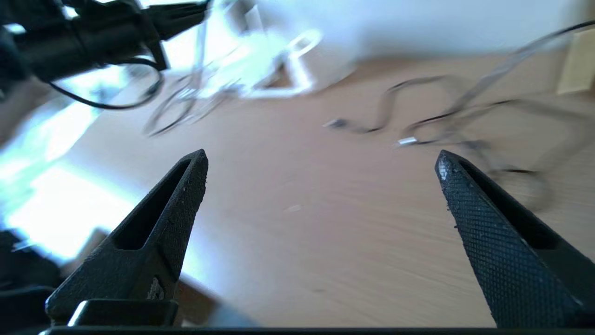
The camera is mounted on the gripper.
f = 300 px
Q1. From where this photo was taken, how far away is point x=181, y=51? I need it in millimetres.
A1. Somewhere near 979mm.

